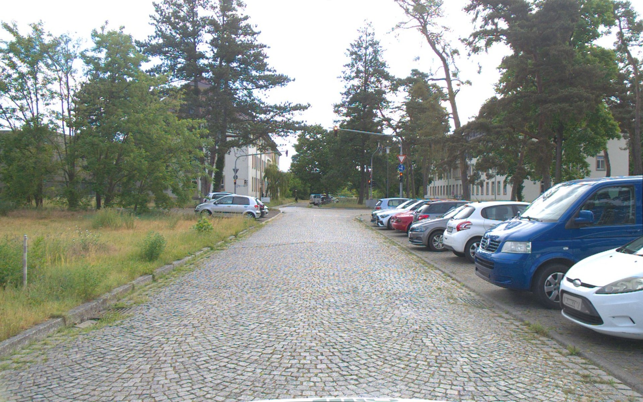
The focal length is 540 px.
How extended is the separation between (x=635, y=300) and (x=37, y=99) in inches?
1255

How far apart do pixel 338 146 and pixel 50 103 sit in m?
44.8

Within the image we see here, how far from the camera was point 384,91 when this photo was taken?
7070cm

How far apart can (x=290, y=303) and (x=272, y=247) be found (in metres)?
8.18

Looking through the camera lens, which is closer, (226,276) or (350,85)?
(226,276)

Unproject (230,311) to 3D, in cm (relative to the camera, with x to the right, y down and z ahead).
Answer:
(-128, 144, 719)

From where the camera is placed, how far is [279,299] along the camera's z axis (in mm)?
8146

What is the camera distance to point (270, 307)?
748cm

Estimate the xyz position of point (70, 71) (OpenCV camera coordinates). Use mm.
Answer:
(-14413, -6763, 30453)

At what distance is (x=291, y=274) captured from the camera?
10.5 meters

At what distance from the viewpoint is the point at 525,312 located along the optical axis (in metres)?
7.75

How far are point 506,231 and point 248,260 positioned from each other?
21.1ft

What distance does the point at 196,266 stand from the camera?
12.3 m

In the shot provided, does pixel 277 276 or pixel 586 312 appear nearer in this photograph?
pixel 586 312

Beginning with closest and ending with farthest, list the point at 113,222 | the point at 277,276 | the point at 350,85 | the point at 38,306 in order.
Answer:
the point at 38,306 → the point at 277,276 → the point at 113,222 → the point at 350,85

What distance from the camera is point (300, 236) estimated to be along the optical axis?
66.2 feet

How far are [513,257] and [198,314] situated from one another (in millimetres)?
4735

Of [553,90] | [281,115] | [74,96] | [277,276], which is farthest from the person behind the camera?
[281,115]

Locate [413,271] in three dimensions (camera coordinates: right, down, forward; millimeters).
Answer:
(1850, 1494, 11499)

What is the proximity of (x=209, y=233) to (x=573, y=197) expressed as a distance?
12.6m

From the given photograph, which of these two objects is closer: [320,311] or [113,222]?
[320,311]

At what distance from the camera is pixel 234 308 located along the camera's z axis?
24.2 feet

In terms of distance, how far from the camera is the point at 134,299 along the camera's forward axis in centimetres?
850
